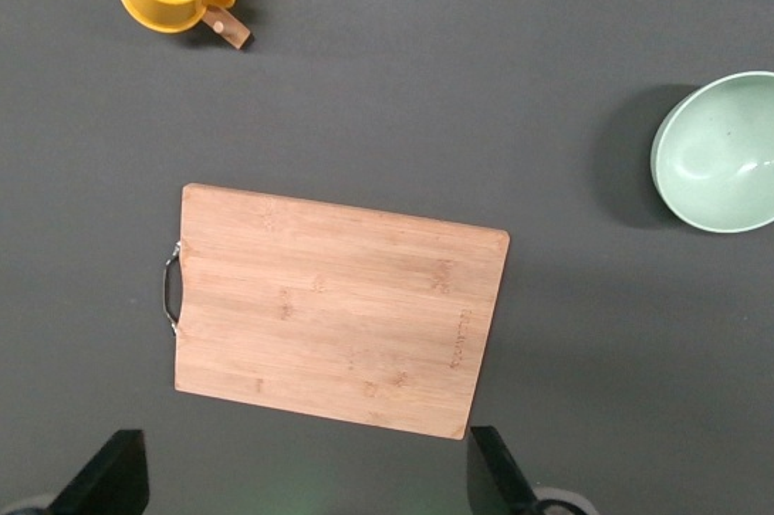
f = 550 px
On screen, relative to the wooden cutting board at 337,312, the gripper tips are lower.
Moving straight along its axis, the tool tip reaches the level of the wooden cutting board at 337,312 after 16 inches.
